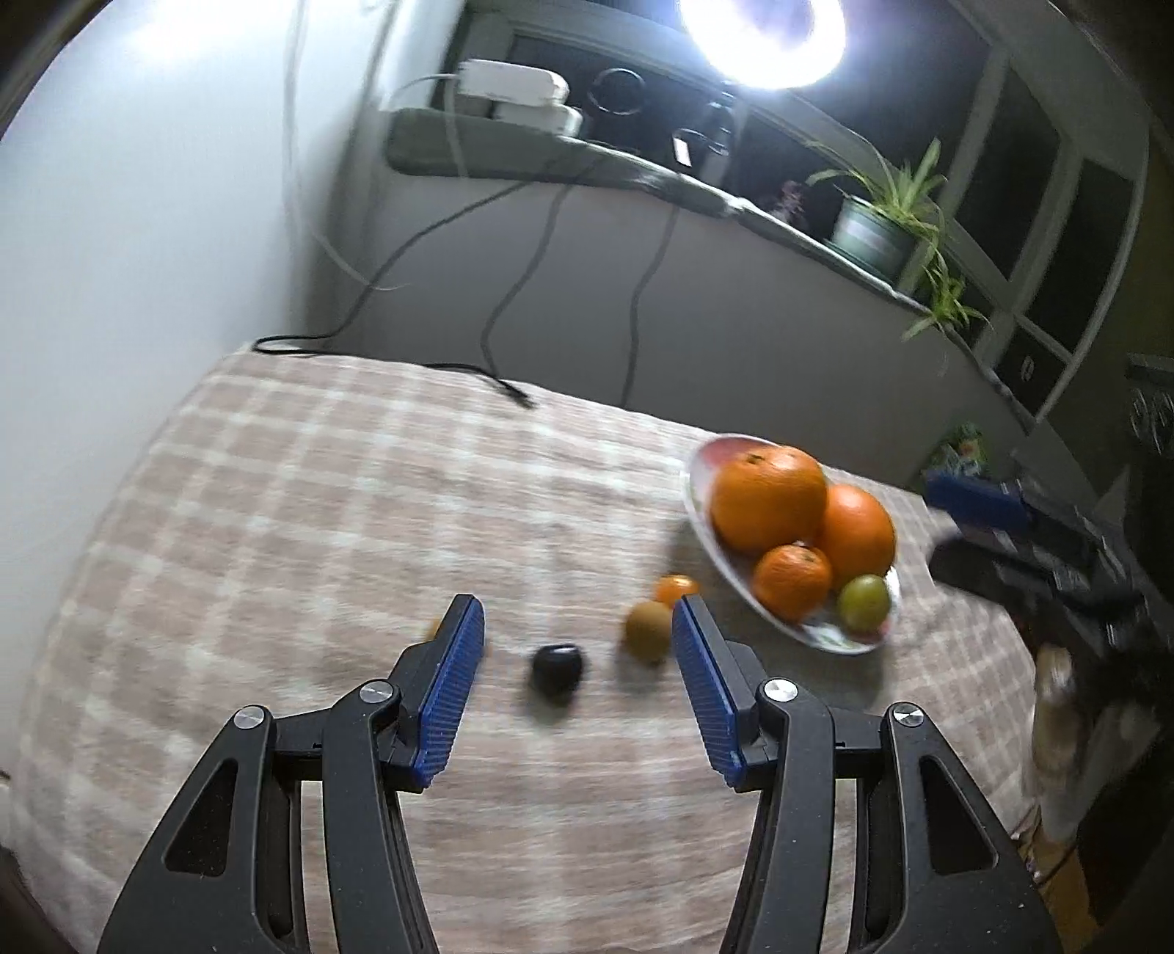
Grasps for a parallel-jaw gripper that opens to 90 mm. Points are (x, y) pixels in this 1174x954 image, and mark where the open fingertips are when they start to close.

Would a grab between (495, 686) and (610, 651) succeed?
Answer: Yes

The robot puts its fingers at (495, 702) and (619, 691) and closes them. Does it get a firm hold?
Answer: No

